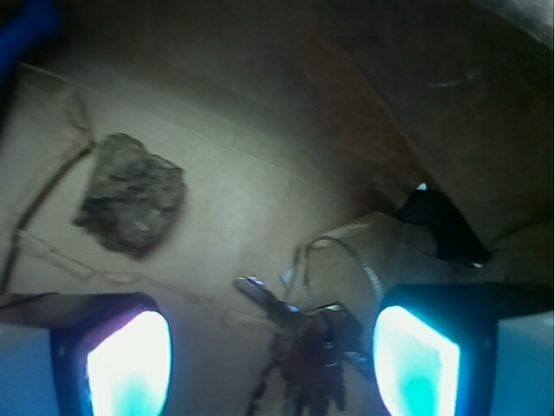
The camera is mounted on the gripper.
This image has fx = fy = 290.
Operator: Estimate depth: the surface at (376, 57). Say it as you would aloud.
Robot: Eight centimetres
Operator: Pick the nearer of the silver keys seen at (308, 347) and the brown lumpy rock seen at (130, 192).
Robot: The brown lumpy rock
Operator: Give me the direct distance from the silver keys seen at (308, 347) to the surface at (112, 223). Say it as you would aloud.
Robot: Nine centimetres
